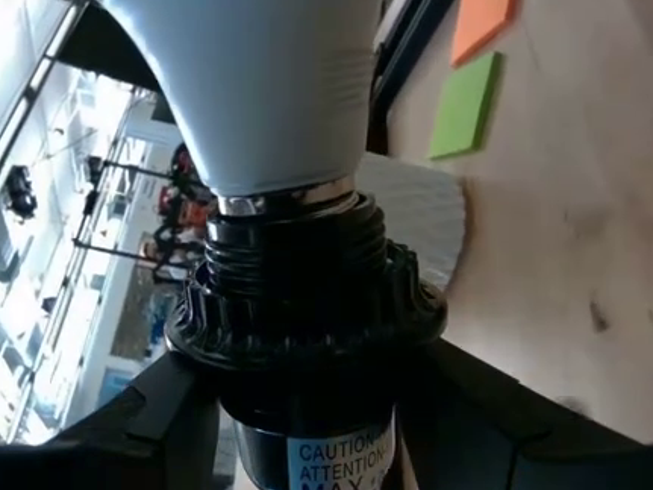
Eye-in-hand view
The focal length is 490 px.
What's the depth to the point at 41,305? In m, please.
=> The depth of the point at 41,305 is 4.617m.
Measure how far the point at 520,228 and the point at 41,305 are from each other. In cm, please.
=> The distance from the point at 520,228 to the point at 41,305 is 526.1cm.
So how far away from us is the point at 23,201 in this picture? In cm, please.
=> From where the picture was taken, the point at 23,201 is about 425.4cm away.
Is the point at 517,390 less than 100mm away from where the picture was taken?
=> Yes.
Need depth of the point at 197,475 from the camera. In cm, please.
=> From the lens, the point at 197,475 is about 7.3cm away.
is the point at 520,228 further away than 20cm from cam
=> Yes.
